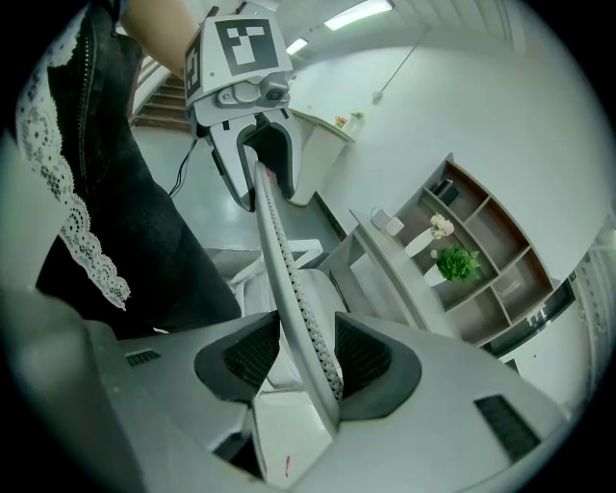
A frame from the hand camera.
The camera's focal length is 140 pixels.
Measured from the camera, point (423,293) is 529 mm away.
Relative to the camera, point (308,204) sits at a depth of 1496 mm.
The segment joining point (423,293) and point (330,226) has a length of 1003 mm.
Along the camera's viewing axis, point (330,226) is 1407 mm out.
